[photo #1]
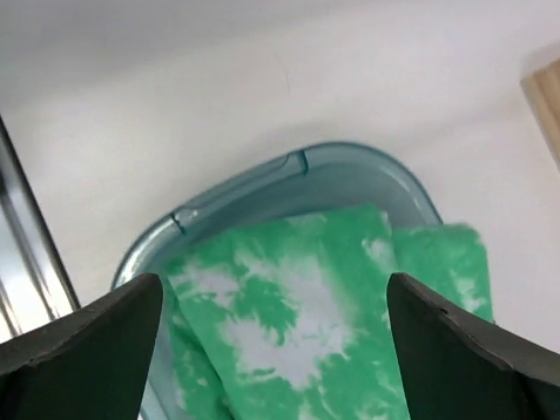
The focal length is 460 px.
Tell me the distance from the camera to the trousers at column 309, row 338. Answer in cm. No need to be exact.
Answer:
34 centimeters or so.
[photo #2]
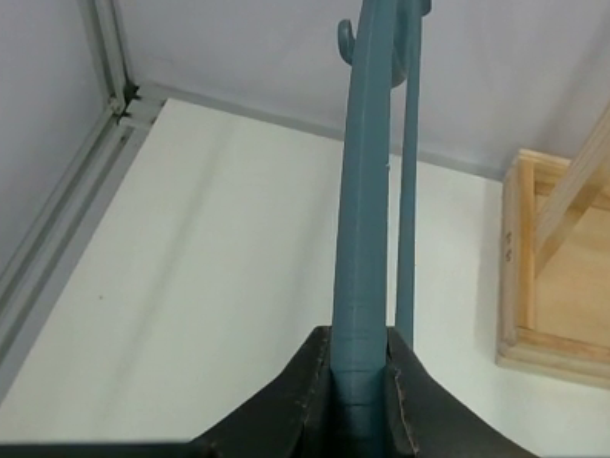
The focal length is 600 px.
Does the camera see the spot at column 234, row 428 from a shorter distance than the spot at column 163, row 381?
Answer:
Yes.
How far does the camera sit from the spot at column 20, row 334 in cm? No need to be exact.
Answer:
Somewhere near 54 centimeters.
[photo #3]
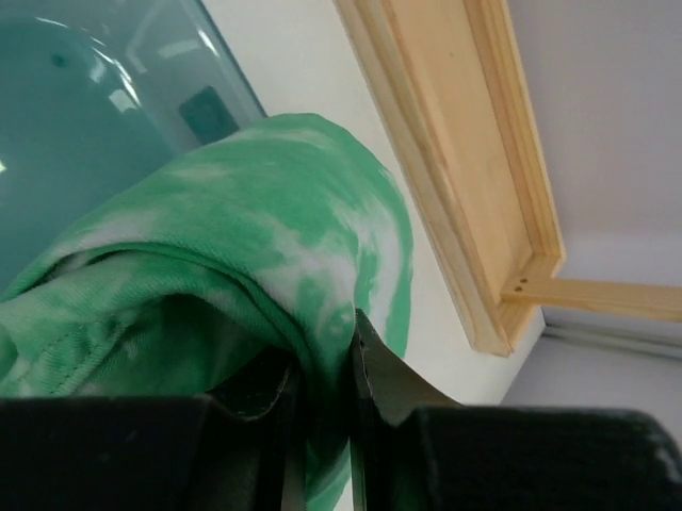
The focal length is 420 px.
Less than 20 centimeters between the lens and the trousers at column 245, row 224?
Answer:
Yes.
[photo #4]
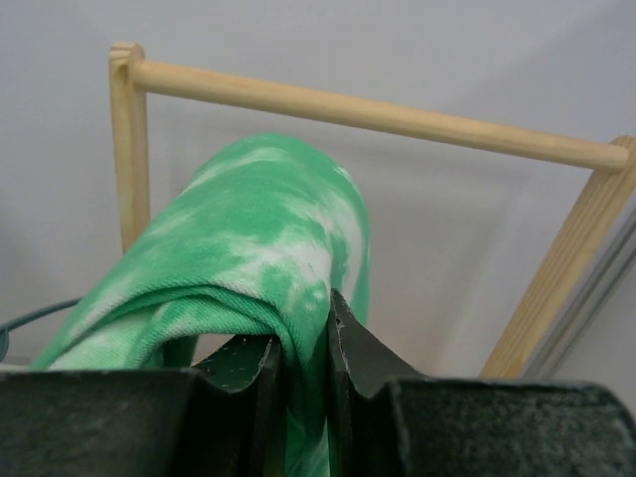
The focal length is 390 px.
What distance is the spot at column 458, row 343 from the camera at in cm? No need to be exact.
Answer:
I'd estimate 75 centimeters.
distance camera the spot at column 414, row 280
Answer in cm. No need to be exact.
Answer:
Depth: 67 centimeters.
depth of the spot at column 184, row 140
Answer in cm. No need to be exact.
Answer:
About 53 centimeters.
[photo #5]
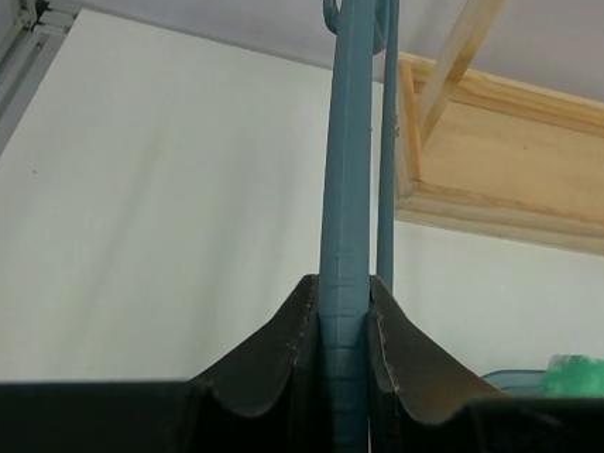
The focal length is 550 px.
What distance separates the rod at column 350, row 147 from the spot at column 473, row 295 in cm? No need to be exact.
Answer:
About 48 centimeters, straight-line.
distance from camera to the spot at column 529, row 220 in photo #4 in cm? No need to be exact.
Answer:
The depth is 62 centimeters.
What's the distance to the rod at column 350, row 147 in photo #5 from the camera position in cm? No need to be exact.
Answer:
About 13 centimeters.
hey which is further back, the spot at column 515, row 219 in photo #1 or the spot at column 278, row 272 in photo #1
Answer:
It's the spot at column 515, row 219 in photo #1.
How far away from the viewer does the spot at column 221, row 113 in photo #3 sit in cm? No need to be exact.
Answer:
28 centimeters from the camera.
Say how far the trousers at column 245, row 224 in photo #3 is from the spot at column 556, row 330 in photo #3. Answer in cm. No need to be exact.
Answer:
Roughly 82 centimeters in a straight line.
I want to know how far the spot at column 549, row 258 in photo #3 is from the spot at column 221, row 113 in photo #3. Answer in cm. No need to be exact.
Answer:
I get 59 centimeters.
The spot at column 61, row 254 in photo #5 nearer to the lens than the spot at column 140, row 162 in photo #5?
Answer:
Yes.
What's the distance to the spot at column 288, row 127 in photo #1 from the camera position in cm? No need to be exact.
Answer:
42 centimeters from the camera.
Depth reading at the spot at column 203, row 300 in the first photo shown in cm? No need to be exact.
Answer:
The depth is 32 centimeters.
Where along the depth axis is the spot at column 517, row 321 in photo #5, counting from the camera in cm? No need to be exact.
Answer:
Roughly 56 centimeters.
